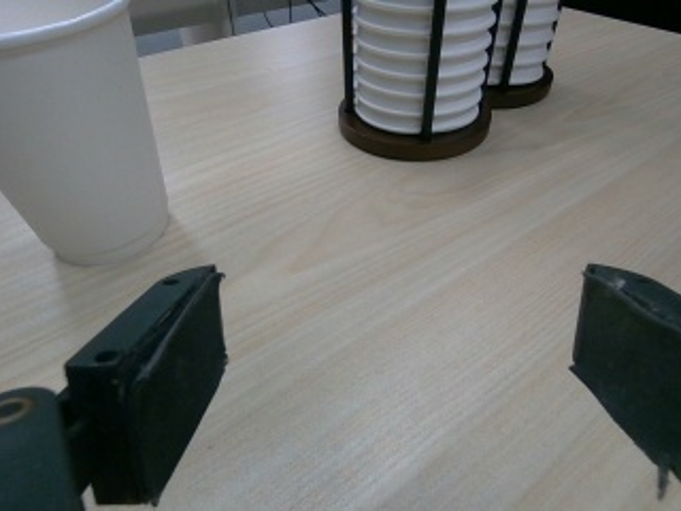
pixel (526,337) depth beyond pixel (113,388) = 12.2 centimetres.
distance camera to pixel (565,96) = 36.0 centimetres.
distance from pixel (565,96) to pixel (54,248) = 36.5 centimetres.
